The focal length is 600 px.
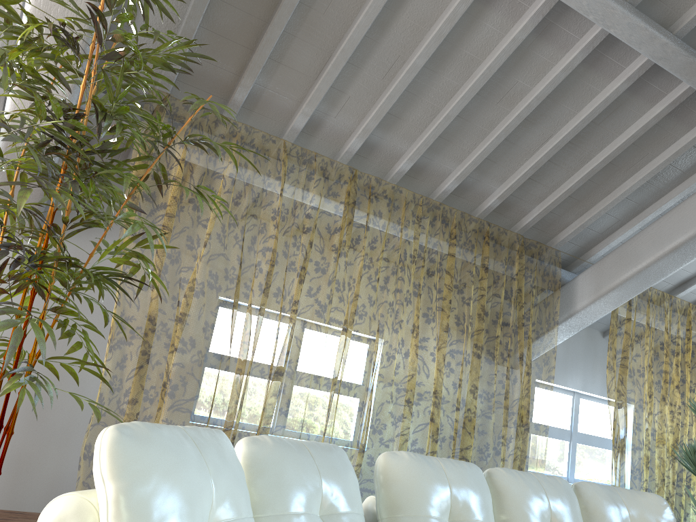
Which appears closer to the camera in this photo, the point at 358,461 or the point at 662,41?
the point at 662,41

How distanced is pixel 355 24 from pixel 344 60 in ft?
0.78

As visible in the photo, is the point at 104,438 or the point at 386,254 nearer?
the point at 104,438

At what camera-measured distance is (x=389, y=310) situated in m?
8.65

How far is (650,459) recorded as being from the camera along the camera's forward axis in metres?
10.9

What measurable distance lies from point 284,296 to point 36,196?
596 cm

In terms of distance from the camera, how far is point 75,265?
7.06 ft

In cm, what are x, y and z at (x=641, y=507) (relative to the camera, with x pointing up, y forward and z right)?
(-101, 246, 120)

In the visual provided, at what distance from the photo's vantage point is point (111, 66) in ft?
7.50

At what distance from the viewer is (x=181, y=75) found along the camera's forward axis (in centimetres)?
371

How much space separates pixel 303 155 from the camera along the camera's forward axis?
993cm

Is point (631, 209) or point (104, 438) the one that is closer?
point (104, 438)

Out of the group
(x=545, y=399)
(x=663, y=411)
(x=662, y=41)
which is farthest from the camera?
(x=663, y=411)

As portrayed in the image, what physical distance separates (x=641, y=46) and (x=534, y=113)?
811 mm

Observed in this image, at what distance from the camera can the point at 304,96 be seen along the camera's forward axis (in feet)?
12.8

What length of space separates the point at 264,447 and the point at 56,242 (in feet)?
3.54

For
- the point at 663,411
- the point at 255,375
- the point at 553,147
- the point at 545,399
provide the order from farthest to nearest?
the point at 663,411, the point at 545,399, the point at 255,375, the point at 553,147

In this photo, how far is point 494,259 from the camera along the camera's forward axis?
900 centimetres

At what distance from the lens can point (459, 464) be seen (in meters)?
2.09

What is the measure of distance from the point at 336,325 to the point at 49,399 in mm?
5802

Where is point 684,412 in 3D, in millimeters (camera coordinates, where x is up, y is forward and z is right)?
(-2849, 11357, 6333)

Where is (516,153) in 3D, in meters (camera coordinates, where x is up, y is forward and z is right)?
(0.78, 4.40, 1.23)

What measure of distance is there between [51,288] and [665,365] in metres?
16.5
